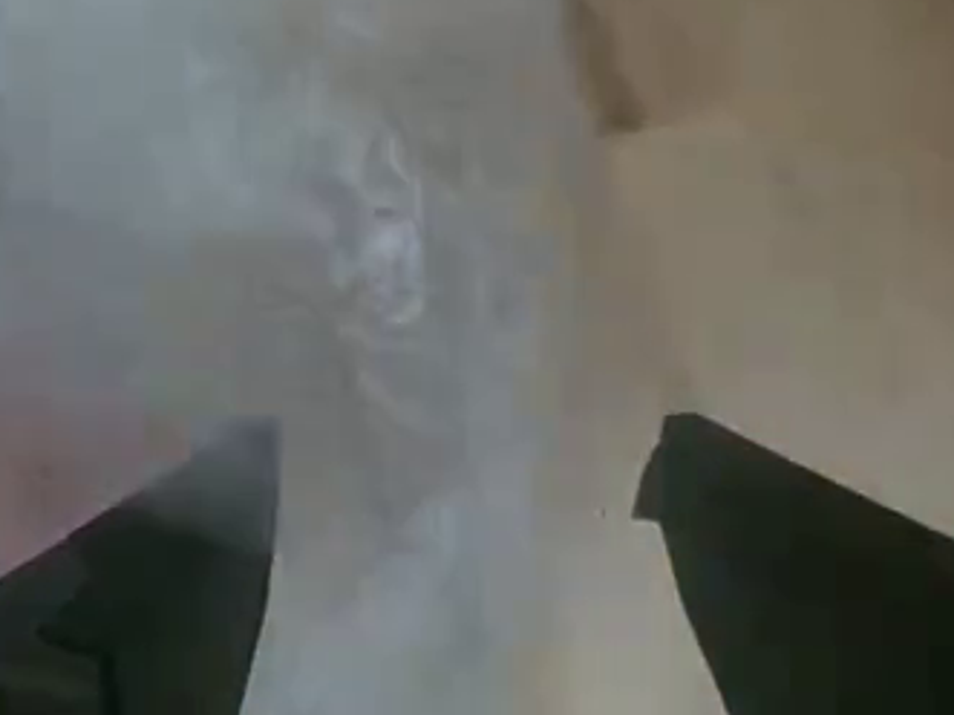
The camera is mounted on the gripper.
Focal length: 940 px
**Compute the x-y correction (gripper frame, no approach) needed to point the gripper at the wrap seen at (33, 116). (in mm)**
left: 78, up: 24

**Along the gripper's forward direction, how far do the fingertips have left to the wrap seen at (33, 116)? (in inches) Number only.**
3.4

